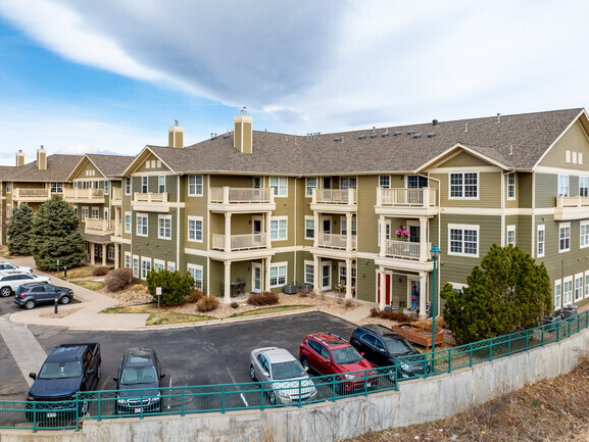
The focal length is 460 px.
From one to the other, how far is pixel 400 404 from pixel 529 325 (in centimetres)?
871

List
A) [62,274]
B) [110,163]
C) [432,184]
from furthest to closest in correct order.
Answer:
[110,163], [62,274], [432,184]

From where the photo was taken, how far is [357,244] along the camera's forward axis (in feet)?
104

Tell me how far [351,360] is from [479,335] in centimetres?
625

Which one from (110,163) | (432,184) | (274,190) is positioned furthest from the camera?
(110,163)

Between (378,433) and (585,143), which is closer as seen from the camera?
(378,433)

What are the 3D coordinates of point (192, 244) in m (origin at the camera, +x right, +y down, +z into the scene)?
(-7.20, 1.66, 32.68)

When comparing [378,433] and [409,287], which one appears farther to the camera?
[409,287]

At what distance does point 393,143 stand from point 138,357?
23.2 meters

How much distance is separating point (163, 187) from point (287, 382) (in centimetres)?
2338

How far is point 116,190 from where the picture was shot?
42314 mm

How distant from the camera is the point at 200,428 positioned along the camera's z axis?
14109 mm

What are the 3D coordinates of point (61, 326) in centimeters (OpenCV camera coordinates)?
(-1279, 578, 2551)

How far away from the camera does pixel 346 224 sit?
108ft

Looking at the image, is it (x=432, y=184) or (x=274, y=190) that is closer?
(x=432, y=184)

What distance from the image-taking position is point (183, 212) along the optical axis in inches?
1302

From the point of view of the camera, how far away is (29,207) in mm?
51385

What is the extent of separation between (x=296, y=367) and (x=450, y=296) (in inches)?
342

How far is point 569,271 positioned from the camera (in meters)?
29.2

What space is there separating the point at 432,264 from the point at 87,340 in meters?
19.1

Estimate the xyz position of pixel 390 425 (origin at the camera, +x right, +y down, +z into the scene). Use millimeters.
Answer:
(3315, 7054, 15952)

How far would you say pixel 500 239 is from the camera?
2496 cm

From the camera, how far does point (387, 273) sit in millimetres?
29705
